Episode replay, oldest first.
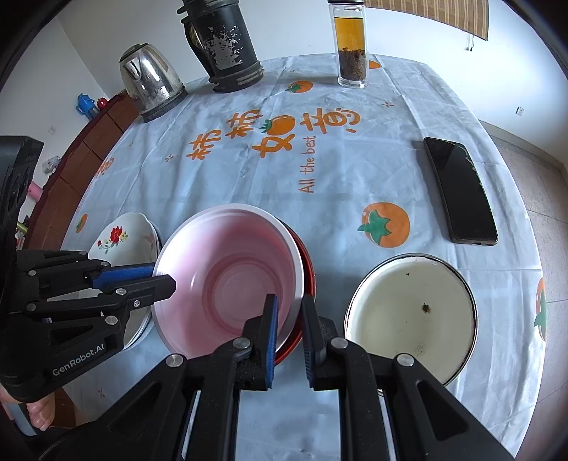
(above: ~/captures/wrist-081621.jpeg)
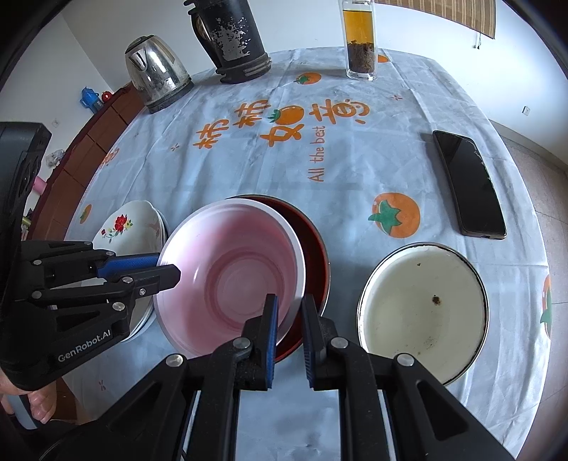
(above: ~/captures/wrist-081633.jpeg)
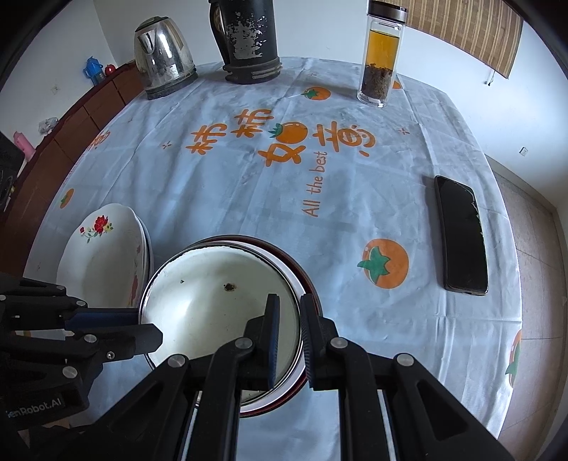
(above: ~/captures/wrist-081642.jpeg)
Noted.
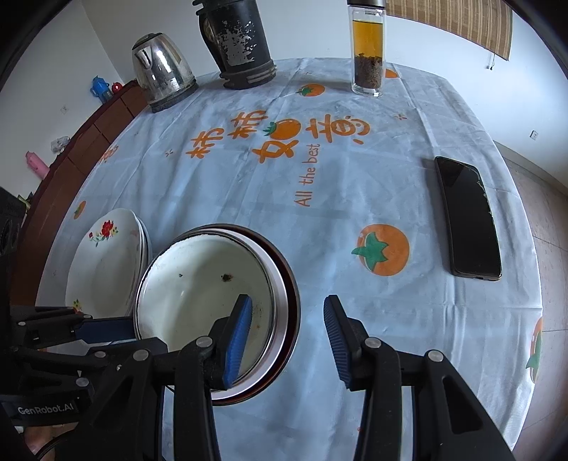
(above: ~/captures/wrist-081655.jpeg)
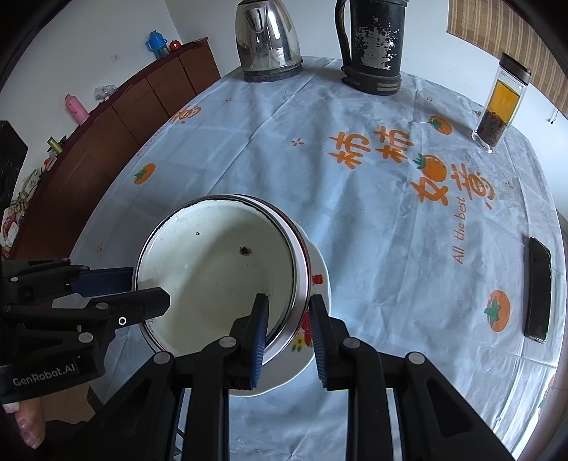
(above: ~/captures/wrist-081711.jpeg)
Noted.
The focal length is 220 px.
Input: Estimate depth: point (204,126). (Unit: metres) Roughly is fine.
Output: around 0.37 m
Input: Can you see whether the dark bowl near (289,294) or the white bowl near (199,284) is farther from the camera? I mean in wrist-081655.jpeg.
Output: the white bowl
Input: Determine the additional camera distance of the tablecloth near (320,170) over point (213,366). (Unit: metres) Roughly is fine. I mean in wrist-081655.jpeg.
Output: around 0.18 m
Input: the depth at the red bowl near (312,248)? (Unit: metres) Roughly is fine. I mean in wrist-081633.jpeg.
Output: around 0.14 m
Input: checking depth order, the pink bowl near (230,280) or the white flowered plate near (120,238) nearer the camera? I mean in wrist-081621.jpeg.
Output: the pink bowl
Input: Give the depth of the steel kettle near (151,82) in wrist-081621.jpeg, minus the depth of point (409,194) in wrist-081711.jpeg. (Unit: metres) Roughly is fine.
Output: 0.14 m
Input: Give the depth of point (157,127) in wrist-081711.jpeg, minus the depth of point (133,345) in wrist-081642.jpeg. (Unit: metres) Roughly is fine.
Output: 1.48 m
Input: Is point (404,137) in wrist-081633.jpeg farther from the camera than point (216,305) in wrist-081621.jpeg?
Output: yep
